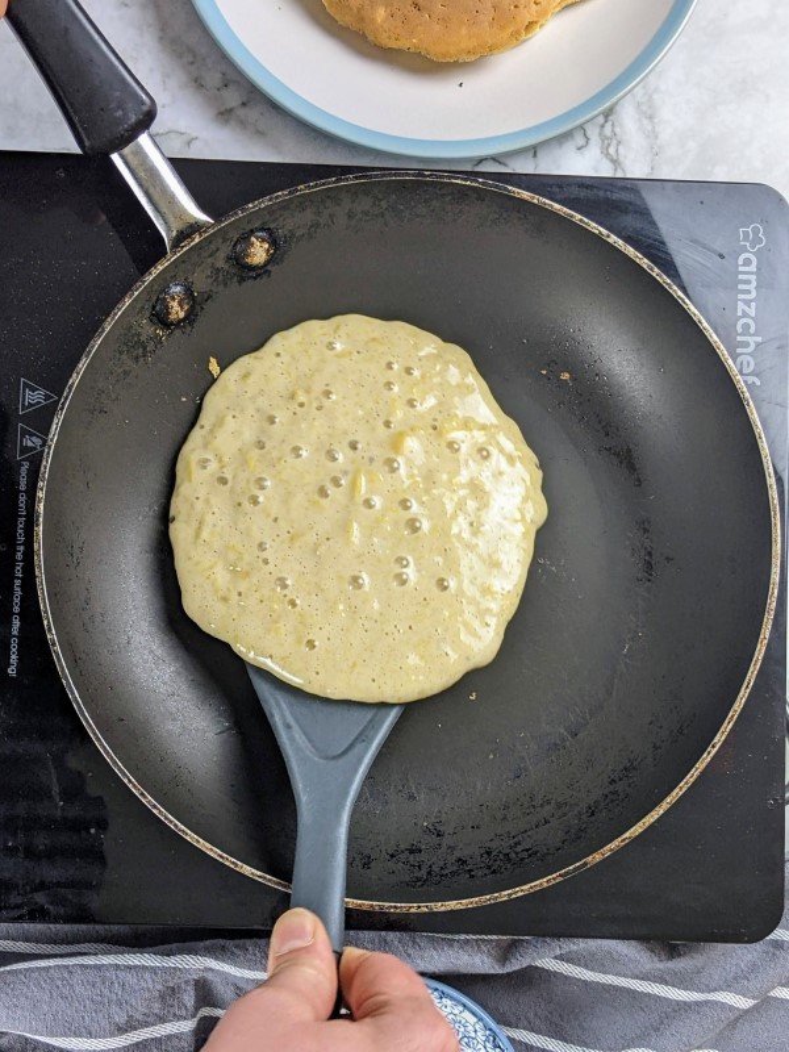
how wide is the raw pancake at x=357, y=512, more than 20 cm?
Nope

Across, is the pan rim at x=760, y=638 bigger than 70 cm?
Nope

